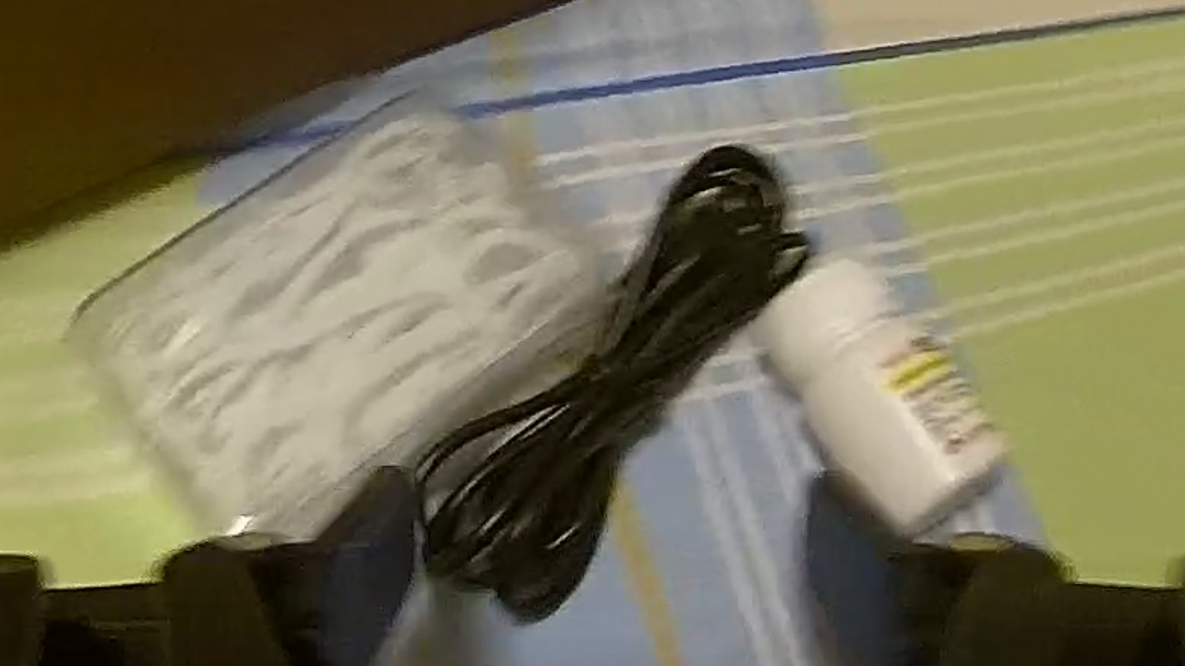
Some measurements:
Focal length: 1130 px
If the camera were level and pointing due north, would the small white bottle at (891, 404) be toward the east or west?
east
Which side should I shove the small white bottle at (891, 404) from, left or right, so it slides out of the frame across the more distant side edge?
right
